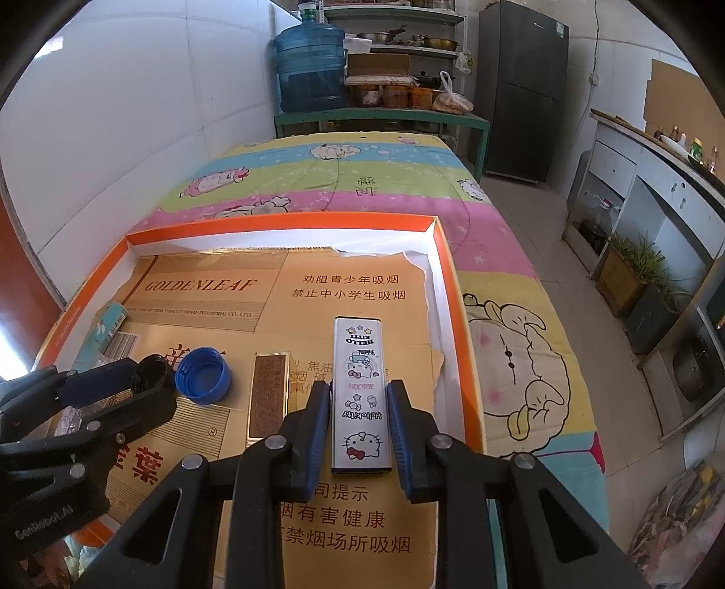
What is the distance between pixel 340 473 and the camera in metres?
0.106

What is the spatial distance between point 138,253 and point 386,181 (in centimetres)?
29.9

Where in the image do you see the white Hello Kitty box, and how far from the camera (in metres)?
(361, 394), 0.120 metres

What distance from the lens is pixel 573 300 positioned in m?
0.897

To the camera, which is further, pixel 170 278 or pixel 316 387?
pixel 170 278

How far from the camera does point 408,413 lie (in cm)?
9.6

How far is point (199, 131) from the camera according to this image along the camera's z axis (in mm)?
426

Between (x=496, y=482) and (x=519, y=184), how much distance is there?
2260mm

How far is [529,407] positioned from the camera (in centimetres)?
12.5

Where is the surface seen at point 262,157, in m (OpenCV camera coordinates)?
(-0.177, -0.288, 0.424)

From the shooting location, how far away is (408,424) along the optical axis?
0.090 m

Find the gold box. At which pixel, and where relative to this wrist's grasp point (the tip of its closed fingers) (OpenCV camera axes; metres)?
(268, 397), offset (-0.040, -0.002, -0.017)

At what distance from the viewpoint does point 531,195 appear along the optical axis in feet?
5.109

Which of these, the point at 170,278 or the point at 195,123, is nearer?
the point at 170,278

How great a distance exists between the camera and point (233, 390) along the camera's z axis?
5.27 inches

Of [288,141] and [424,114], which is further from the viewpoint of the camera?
[424,114]

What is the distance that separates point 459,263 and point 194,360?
194mm

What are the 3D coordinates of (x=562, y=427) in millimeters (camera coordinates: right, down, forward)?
(112, 61, 114)

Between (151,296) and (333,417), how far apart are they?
0.188m
